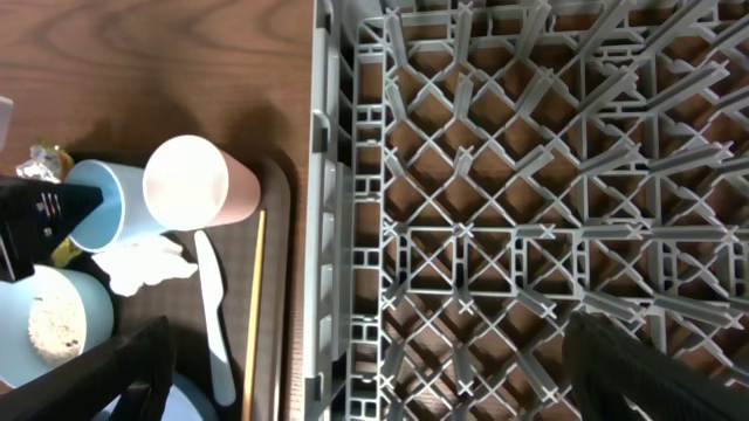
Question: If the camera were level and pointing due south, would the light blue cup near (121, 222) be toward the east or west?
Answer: East

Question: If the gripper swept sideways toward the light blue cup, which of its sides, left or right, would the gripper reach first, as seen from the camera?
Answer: Right

